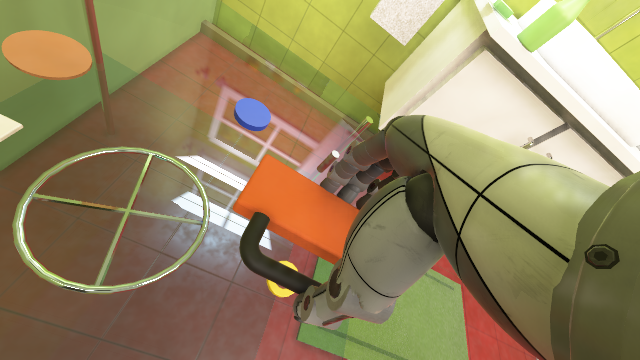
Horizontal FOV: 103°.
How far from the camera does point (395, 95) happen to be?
144.2 cm

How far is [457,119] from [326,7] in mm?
1021

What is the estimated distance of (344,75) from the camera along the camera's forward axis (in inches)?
71.62

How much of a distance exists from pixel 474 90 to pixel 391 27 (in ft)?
1.681

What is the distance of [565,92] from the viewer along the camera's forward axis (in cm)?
91.2

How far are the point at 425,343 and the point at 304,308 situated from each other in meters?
1.613

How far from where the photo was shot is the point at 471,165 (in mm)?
70

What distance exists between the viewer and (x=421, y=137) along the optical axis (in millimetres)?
97

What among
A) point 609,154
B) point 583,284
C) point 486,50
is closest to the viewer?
point 583,284

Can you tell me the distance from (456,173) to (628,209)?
0.034 meters

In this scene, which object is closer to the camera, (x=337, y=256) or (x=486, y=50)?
(x=337, y=256)

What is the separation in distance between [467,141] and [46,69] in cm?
52.4

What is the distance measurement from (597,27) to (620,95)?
614 mm

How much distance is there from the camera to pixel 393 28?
4.139 ft

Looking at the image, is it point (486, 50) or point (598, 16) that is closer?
point (486, 50)

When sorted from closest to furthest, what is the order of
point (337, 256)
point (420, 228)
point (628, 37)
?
point (420, 228), point (337, 256), point (628, 37)

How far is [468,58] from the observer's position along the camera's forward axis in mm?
1044

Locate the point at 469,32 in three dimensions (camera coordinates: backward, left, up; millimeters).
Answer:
(-1063, -626, 618)

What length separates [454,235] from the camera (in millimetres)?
65

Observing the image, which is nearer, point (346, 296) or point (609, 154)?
point (346, 296)

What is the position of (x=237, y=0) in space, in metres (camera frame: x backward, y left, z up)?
(-1.619, 0.526, 1.145)

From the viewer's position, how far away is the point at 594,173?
4.102 feet

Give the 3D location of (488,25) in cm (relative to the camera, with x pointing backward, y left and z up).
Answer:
(-88.4, -58.7, 53.8)
